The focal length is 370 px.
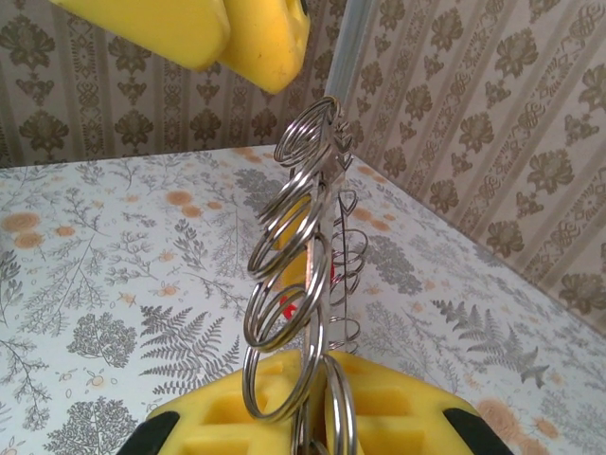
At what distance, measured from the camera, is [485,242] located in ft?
2.26

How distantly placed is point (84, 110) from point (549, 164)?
771mm

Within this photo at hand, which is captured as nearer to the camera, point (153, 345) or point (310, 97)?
point (153, 345)

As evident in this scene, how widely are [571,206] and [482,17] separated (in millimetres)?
345

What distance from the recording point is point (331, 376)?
0.07 m

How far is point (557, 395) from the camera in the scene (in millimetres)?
427

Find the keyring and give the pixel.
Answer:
[294,266]

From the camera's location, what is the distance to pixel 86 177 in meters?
0.57

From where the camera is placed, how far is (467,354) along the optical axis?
1.472 feet

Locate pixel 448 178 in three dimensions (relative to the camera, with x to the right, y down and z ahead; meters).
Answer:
(0.281, -0.095, 0.726)

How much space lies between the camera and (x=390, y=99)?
80.0 cm

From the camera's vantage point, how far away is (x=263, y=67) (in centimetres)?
13.6

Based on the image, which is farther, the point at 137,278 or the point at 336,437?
the point at 137,278

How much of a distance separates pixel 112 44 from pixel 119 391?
53.7 cm

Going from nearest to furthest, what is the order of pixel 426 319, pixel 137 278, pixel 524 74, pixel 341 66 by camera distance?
pixel 137 278 → pixel 426 319 → pixel 524 74 → pixel 341 66

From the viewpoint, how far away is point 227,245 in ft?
1.68

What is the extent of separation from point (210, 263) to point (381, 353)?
0.24 m

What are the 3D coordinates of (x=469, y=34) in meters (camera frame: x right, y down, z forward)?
(0.286, -0.337, 0.641)
